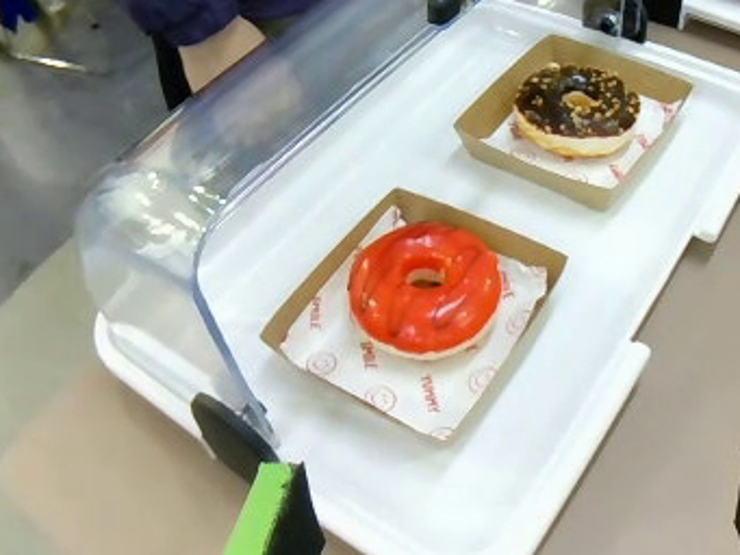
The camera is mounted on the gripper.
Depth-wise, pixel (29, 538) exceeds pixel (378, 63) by 95 cm.
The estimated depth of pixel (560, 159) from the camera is 55 cm.
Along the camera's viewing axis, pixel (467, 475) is 42 cm out.
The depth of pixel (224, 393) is 37 cm.
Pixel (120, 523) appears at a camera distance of 43 cm.
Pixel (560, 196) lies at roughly 53 cm from the camera.
